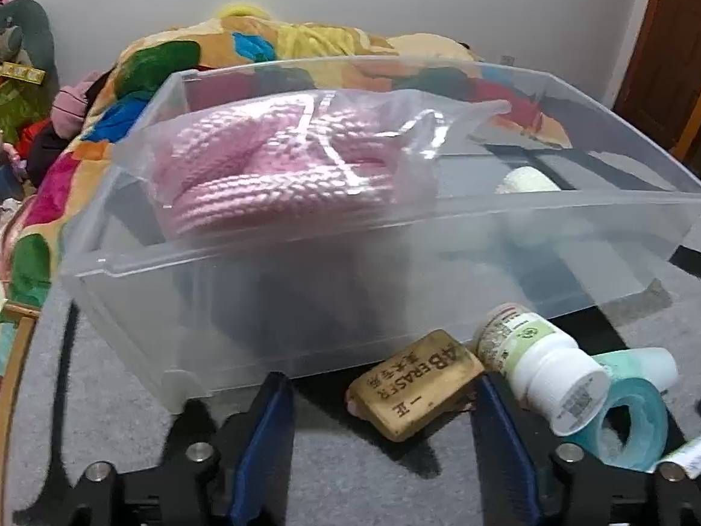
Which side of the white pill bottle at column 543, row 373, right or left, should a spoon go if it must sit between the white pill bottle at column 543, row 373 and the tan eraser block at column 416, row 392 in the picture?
left
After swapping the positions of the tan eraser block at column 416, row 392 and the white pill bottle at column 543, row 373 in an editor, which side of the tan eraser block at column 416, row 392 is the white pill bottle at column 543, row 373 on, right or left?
left
